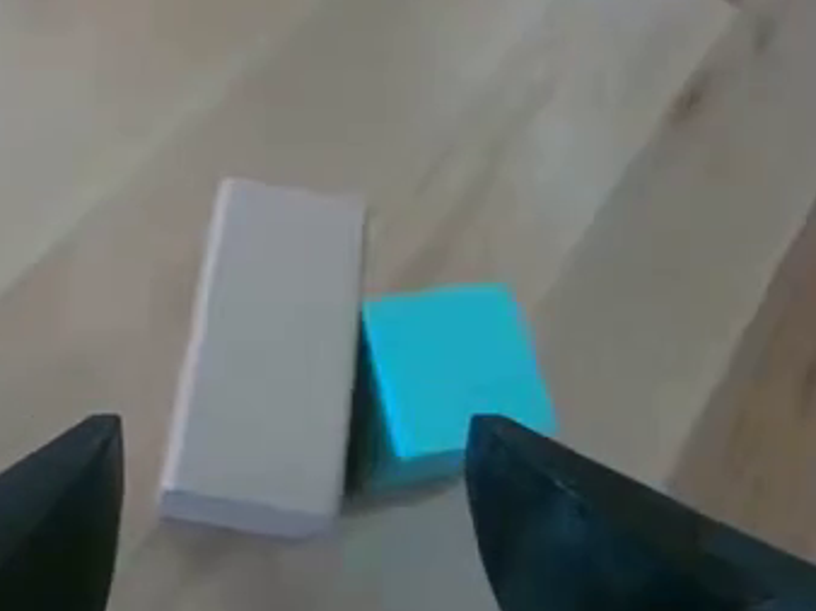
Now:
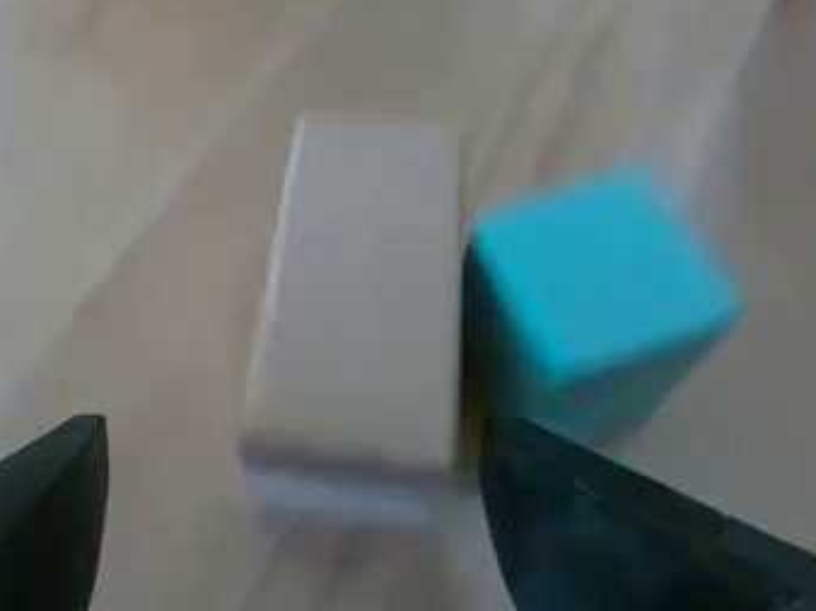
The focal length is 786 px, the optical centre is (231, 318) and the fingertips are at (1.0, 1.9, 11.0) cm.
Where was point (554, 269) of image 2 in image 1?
[419, 366]
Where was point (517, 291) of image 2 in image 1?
[382, 380]
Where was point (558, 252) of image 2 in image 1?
[426, 351]
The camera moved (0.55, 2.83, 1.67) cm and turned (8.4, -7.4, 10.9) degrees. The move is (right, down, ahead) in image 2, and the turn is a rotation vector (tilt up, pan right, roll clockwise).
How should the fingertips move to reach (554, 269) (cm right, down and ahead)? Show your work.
Match in image 1: (419, 366)
Lens distortion: small
With the camera's turn undone = (419, 366) rotated by (-8.4, 7.4, -10.9) degrees = (552, 438)
Disparity in y = 438 - 269 = 169 px
Pixels from centre = 438 - 318 = 120 px
Depth = (focal length * move down - pixels from centre * move ahead) / disparity = (786 * 2.83 - 120 * 1.67) / 169 = (2224.38 - 200.4) / 169 = 2023.98 / 169 = 12.0 cm
Right of the camera = (x - centre x) * depth / focal length = (554 - 231) * 12.0 / 786 = 4.9 cm
Down from the camera = (y - centre y) * depth / focal length = (269 - 318) * 12.0 / 786 = -0.7 cm
Offset = (right, down, depth) - fingertips = (4.9, -0.7, 12.0) - (1.0, 1.9, 11.0) = (3.9, -2.6, 1.0) cm
Would the fingertips close on that exact spot? no
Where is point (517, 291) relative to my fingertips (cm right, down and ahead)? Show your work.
Match in image 1: (382, 380)
Lens distortion: small
With the camera's turn undone = (382, 380) rotated by (-8.4, 7.4, -10.9) degrees = (515, 460)
Disparity in y = 460 - 291 = 169 px
Pixels from centre = 460 - 318 = 142 px
Depth = (focal length * move down - pixels from centre * move ahead) / disparity = (786 * 2.83 - 142 * 1.67) / 169 = (2224.38 - 237.14) / 169 = 1987.24 / 169 = 11.8 cm
Right of the camera = (x - centre x) * depth / focal length = (517 - 231) * 11.8 / 786 = 4.3 cm
Down from the camera = (y - centre y) * depth / focal length = (291 - 318) * 11.8 / 786 = -0.4 cm
Offset = (right, down, depth) - fingertips = (4.3, -0.4, 11.8) - (1.0, 1.9, 11.0) = (3.3, -2.3, 0.8) cm
Would the fingertips close on that exact spot? no
